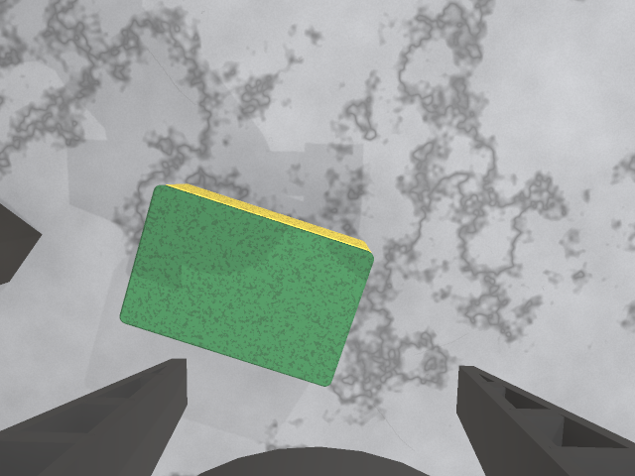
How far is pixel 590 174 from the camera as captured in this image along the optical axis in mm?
222

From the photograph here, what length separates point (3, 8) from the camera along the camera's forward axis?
0.217 meters

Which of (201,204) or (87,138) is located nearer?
(201,204)

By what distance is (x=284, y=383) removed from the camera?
24.0 centimetres

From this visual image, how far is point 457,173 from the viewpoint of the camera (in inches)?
8.78

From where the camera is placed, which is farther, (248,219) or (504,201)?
(504,201)

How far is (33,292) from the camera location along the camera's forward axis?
9.27 inches

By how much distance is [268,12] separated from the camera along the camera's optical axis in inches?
8.45

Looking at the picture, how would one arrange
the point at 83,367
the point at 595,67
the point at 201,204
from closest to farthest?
the point at 201,204 < the point at 595,67 < the point at 83,367

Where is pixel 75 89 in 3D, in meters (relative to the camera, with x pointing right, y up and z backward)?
(-0.119, 0.073, -0.221)

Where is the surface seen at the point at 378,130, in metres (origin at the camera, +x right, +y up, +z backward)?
(0.030, 0.053, -0.221)

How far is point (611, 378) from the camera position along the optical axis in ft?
0.773

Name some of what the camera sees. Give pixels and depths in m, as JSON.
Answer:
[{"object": "sponge", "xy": [246, 282], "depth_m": 0.193}]

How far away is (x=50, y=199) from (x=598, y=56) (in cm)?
27.9

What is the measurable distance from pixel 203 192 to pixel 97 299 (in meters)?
0.086

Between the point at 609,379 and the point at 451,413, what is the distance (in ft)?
0.275

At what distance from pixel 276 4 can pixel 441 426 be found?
231 millimetres

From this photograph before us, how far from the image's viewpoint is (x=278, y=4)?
0.702 ft
